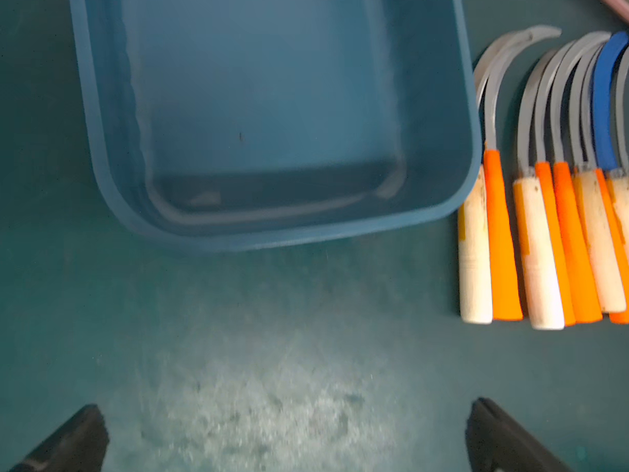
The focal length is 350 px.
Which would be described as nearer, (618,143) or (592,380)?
(592,380)

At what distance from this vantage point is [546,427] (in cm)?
35.4

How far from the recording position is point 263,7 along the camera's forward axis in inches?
10.93

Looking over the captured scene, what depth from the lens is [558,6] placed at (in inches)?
15.98

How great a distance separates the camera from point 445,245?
331mm

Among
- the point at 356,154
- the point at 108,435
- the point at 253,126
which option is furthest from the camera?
the point at 356,154

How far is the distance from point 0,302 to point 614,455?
1.820 ft

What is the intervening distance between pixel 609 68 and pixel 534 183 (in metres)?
0.176

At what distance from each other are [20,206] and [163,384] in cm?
14.8

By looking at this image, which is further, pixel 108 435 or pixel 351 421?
pixel 351 421

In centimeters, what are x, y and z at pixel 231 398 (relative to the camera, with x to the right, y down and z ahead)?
(-6.3, 11.3, 25.0)

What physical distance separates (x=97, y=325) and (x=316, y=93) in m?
0.235

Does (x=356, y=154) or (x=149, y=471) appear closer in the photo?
(x=149, y=471)

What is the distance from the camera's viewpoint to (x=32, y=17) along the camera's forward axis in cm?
22.0

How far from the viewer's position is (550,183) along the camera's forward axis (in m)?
0.366

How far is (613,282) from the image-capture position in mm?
365

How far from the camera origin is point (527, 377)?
351 millimetres

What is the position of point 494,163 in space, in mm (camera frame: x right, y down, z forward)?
(164, -63, 343)

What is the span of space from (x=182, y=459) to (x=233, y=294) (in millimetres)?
113

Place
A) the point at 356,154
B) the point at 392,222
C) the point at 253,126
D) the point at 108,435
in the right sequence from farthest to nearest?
the point at 356,154 > the point at 253,126 > the point at 392,222 > the point at 108,435

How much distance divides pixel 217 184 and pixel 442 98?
0.609ft

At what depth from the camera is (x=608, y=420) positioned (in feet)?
1.253

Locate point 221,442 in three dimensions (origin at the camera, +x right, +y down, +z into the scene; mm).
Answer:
(-69, 141, 245)
